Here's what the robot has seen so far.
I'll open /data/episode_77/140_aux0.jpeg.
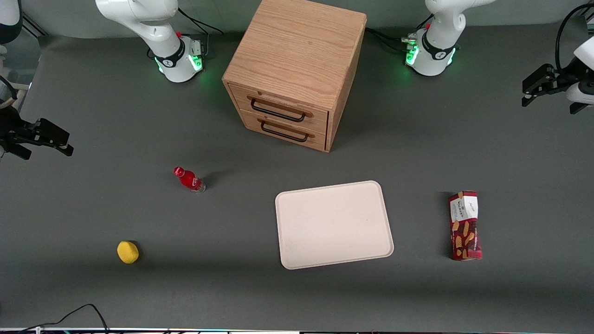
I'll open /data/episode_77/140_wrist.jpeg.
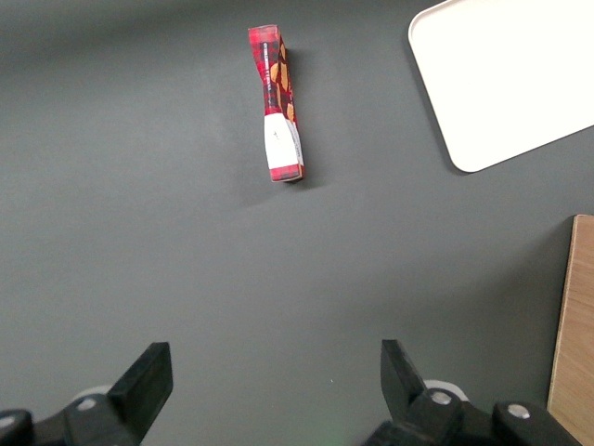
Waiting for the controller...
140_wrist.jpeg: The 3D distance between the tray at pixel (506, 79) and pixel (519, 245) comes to 266 mm.
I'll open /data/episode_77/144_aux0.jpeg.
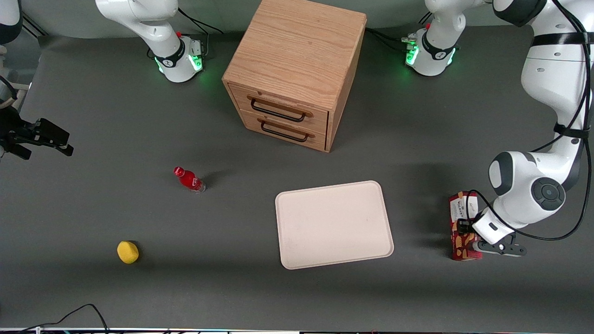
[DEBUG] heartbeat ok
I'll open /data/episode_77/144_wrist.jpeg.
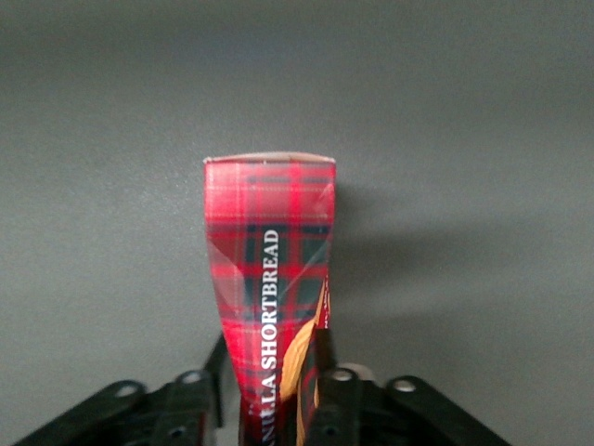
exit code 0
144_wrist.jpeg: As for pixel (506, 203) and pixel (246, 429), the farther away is pixel (506, 203).
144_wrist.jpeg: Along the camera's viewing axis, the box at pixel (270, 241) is 115 mm out.
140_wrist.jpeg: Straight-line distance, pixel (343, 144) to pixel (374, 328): 312 mm.
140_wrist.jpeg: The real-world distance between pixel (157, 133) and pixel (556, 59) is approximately 647 mm.
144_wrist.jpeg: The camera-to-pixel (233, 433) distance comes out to 205 mm.
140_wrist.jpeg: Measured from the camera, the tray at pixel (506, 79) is 565 mm away.
